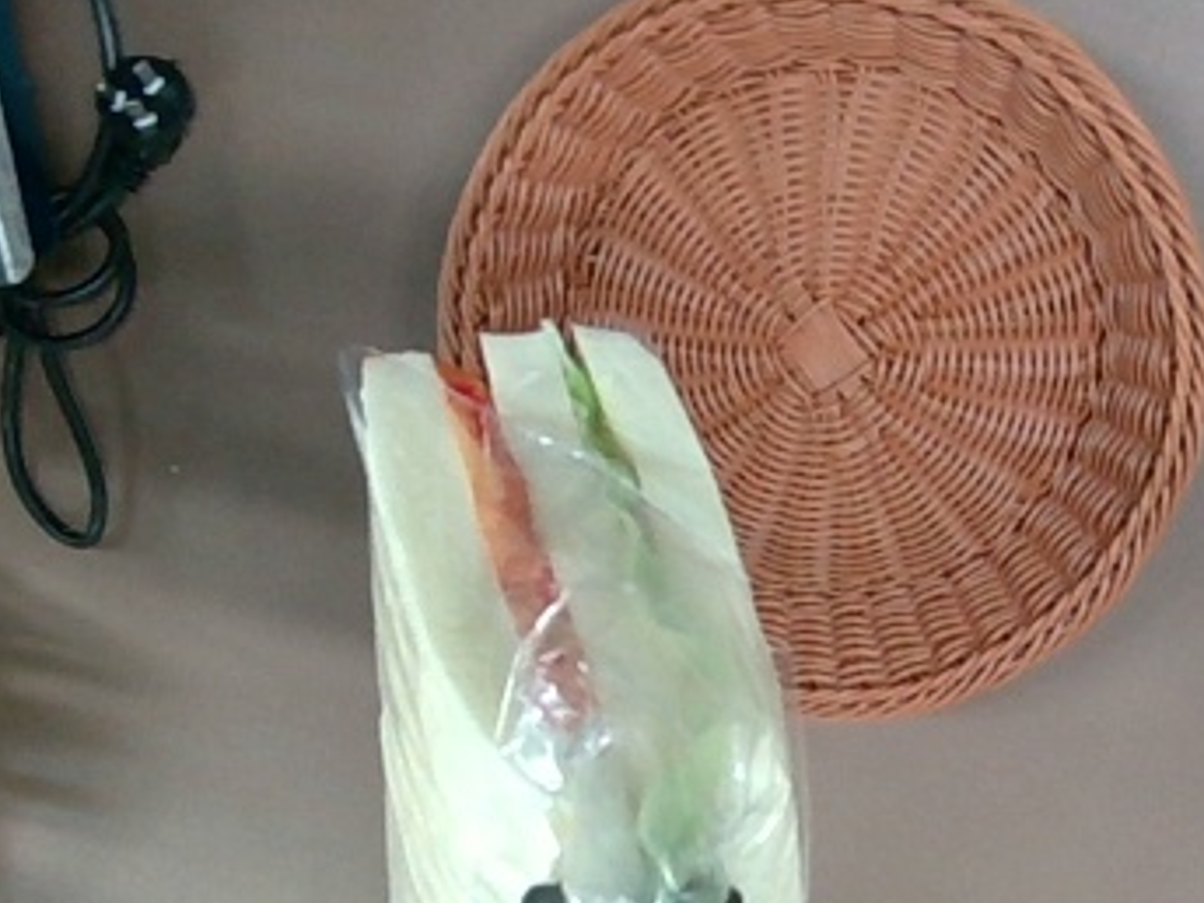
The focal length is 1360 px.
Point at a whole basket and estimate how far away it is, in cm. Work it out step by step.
Position in the image: (901, 250)
Edge pixels: (590, 31), (1137, 573)
Span in pixels = sqrt((1137 - 590)^2 + (573 - 31)^2) = 770 px
Actual span ≈ 28.6 cm
Distance from the camera = focal length * actual span / span in pixels = 1360 * 28.6 / 770 = 50.5 cm
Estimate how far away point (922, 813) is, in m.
0.632
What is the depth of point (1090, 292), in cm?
53.0
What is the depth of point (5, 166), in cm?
49.6
